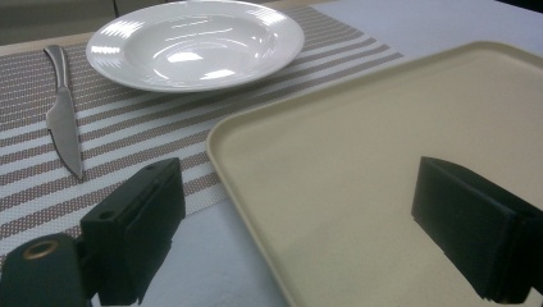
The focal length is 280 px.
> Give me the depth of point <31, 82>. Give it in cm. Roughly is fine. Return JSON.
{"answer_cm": 28}
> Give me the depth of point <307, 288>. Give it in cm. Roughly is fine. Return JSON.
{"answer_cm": 15}
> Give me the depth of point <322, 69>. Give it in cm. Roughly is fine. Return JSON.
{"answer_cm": 30}
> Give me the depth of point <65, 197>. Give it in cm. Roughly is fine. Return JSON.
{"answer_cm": 18}
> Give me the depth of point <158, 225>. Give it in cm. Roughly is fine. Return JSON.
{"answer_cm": 7}
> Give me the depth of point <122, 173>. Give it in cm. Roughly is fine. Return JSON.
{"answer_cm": 20}
